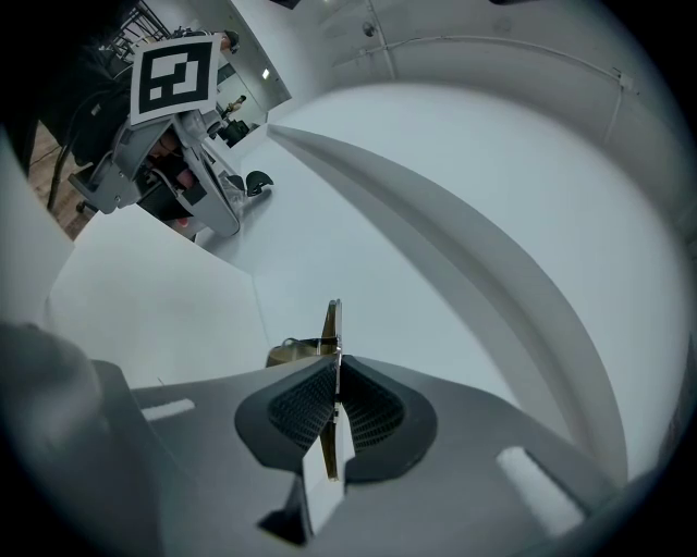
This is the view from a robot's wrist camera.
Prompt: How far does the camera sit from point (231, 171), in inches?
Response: about 55.8 in

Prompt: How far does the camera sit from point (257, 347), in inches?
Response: about 18.6 in

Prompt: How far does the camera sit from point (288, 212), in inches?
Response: about 32.5 in

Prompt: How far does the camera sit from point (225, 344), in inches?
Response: about 14.8 in

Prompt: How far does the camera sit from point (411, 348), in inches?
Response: about 15.5 in

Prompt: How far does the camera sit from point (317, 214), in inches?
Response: about 28.7 in

